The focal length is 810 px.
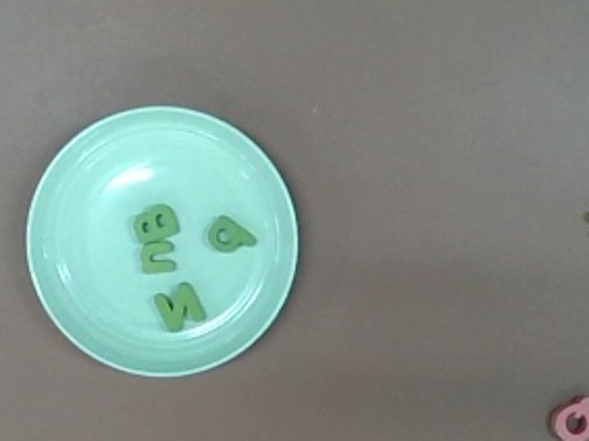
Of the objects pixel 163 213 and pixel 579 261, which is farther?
pixel 579 261

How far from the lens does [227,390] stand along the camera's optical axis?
62.6cm

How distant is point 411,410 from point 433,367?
3.9cm

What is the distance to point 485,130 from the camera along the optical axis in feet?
2.07

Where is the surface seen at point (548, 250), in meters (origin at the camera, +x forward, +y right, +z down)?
(0.643, 0.195, 0.025)

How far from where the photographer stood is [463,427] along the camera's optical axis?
647mm

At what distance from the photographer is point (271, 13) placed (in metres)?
0.61

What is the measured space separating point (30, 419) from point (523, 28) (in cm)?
48.0

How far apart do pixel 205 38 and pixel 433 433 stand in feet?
1.16

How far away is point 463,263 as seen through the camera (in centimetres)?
63.7

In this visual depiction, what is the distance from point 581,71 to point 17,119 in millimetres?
423

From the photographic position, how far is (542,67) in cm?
63.2

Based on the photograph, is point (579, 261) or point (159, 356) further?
point (579, 261)

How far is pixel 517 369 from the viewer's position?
64.8 centimetres

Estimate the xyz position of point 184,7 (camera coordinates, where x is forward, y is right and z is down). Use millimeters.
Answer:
(603, -82, -155)

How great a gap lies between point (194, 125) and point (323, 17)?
0.12 m

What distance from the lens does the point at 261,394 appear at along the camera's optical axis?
0.63m

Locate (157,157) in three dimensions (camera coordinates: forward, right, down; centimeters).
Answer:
(60.4, -10.3, -4.7)

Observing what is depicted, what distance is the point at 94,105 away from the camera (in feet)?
1.97
